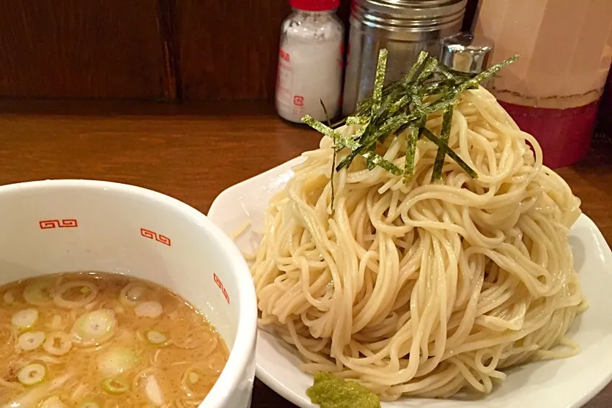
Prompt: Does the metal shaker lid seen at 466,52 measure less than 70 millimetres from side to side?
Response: Yep

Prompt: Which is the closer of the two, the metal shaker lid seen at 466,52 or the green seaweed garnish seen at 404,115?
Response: green seaweed garnish

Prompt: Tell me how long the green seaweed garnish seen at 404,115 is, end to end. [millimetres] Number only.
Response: 127

